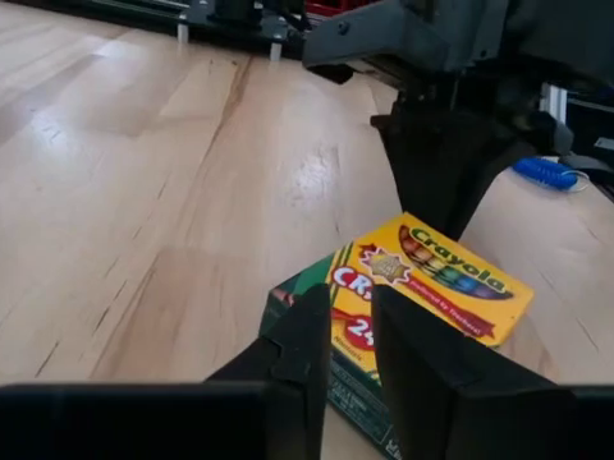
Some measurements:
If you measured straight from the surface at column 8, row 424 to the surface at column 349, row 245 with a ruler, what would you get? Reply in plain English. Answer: Best guess: 15.3 centimetres.
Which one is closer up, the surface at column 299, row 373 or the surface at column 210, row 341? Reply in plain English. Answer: Pretty sure it's the surface at column 299, row 373.
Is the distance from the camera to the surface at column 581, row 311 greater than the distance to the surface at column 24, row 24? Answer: No
